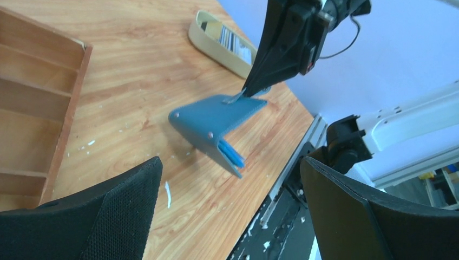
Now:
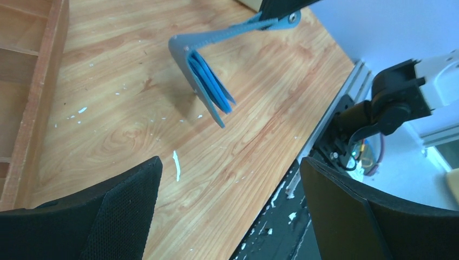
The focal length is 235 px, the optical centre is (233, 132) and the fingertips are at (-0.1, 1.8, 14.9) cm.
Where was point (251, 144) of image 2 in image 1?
[230, 180]
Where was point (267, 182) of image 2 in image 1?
[244, 213]
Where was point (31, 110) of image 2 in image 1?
[63, 138]
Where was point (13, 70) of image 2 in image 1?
[44, 107]
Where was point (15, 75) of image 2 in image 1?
[43, 110]
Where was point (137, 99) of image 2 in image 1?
[137, 137]
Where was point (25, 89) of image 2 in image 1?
[48, 122]
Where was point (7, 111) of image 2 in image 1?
[31, 140]
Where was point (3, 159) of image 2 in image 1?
[42, 174]
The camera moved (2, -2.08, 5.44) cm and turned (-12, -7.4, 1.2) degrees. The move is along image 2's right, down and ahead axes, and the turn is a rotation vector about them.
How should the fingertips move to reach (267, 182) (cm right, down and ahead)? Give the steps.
Match in image 1: (244, 213)
Lens distortion: small
Corrected for the turn = (244, 213) rotated by (12, 7.4, -1.2) degrees = (275, 161)
Shift in y = 161 - 182 = -21 px
Pixels from centre = 161 - 132 = 29 px
Depth = (focal length · move down - pixels from centre · move ahead) / shift = (235 · (-2.08) - 29 · 5.44) / (-21) = (-488.8 - 157.76) / (-21) = -646.56 / (-21) = 30.8 cm
Right of the camera = (x - centre x) · depth / focal length = (267 - 233) · 30.8 / 235 = 4.5 cm
Down from the camera = (y - centre y) · depth / focal length = (182 - 132) · 30.8 / 235 = 6.6 cm
From the fingertips = (right, down, depth) - fingertips = (4.5, 6.6, 30.8) - (-0.1, 1.8, 14.9) = (4.6, 4.8, 15.9) cm
Between the fingers? no
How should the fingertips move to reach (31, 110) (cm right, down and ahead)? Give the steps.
Match in image 1: (63, 138)
Lens distortion: small
Corrected for the turn = (63, 138) rotated by (12, 7.4, -1.2) degrees = (103, 93)
Shift in x = 103 - 31 = 72 px
Pixels from centre = 103 - 233 = -130 px
Depth = (focal length · move right - pixels from centre · move ahead) / shift = (235 · 2 - (-130) · 5.44) / 72 = (470 - (-707.2)) / 72 = 1177.2 / 72 = 16.4 cm
Right of the camera ≈ -14.4 cm
Down from the camera ≈ -1.5 cm
From the fingertips = (right, down, depth) - fingertips = (-14.4, -1.5, 16.4) - (-0.1, 1.8, 14.9) = (-14.3, -3.3, 1.5) cm
Between the fingers? no
